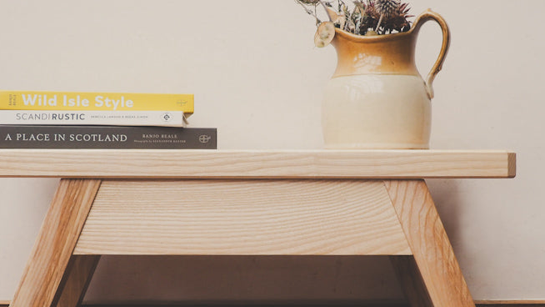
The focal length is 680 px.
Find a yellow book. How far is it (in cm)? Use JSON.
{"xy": [92, 100], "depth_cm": 86.3}
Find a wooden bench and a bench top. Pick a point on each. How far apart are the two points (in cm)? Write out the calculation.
Wooden bench: pixel (240, 225), depth ~ 78.2 cm
Bench top: pixel (237, 164), depth ~ 77.8 cm
Gap across the image ~ 7.0 cm
Depth gap = 78.2 - 77.8 = 0.4 cm
Total distance = sqrt(gap across the image**2 + depth gap**2) = sqrt(7.0**2 + 0.4**2) = 7.0 cm
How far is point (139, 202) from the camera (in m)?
0.79
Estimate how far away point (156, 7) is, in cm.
107.1
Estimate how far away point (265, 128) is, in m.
1.07
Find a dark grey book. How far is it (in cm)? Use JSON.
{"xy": [101, 137], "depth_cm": 84.8}
